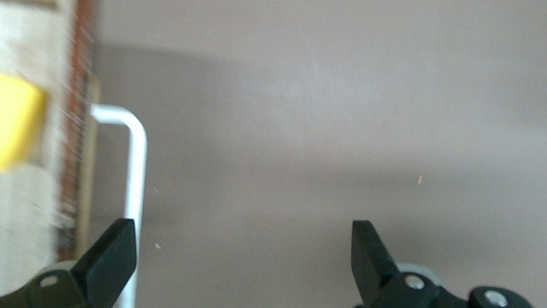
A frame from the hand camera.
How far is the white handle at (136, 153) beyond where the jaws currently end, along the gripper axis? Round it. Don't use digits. twenty centimetres
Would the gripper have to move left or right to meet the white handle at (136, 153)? left
